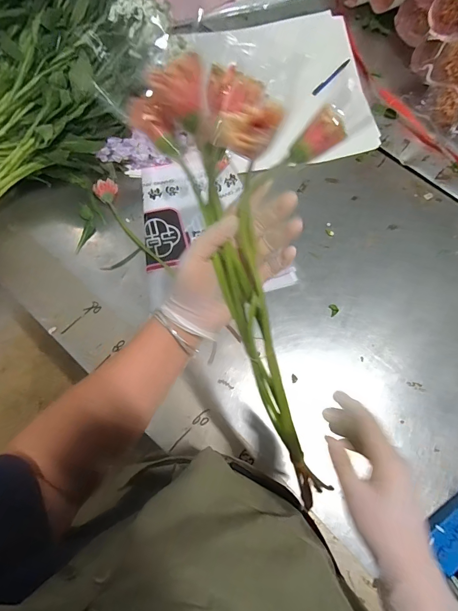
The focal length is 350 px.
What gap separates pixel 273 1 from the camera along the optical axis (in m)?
1.006

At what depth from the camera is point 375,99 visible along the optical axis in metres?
0.877

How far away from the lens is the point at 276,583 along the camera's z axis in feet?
0.779

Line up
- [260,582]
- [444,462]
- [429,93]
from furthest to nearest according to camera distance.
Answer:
[429,93] > [444,462] > [260,582]

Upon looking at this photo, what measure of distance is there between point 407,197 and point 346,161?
0.529 feet

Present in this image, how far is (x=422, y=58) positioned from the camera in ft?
2.777

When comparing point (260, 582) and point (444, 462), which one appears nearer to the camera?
point (260, 582)

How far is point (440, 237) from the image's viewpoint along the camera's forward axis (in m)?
0.756

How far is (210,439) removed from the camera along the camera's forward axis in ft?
2.007

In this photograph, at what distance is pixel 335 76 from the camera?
91.1 centimetres

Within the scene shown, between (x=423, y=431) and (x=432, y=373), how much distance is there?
111 millimetres

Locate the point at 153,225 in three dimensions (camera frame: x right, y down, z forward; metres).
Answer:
(-0.160, -0.169, 0.748)

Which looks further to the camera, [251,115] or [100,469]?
[100,469]

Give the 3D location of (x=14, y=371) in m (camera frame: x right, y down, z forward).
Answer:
(-0.910, 0.282, 1.495)

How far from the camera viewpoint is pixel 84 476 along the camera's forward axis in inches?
12.76

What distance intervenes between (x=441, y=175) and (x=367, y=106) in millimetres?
249

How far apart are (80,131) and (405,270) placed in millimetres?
709

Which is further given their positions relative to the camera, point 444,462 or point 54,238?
point 54,238

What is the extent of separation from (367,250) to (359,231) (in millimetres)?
46

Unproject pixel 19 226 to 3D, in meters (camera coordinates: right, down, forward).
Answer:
(-0.441, -0.166, 0.744)

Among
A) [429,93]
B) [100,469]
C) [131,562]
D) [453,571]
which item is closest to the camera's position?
[131,562]

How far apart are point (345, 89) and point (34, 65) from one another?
70.3 centimetres

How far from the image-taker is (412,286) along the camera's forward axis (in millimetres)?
714
